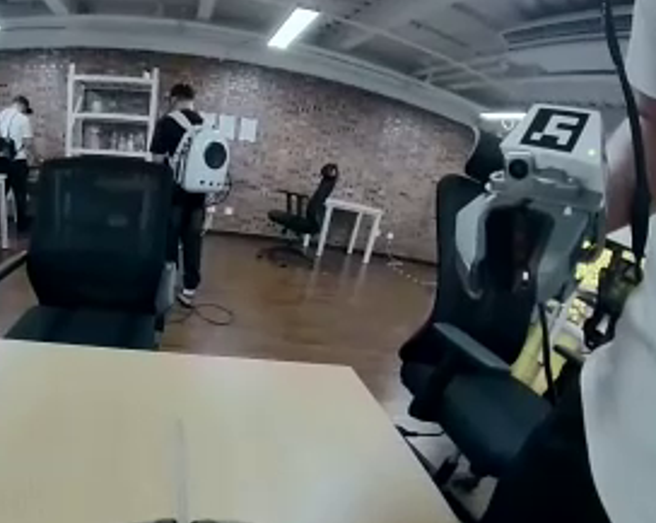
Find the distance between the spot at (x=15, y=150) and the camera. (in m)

About 2.527m from the camera.

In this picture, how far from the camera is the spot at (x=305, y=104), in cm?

The camera is 443.8cm from the spot at (x=305, y=104).

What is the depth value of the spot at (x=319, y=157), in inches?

Somewhere near 183.2in.

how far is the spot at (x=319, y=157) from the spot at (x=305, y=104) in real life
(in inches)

Just about 25.5in.

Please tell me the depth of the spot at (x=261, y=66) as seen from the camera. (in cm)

Close to 412.8cm.

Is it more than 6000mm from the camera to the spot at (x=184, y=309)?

No

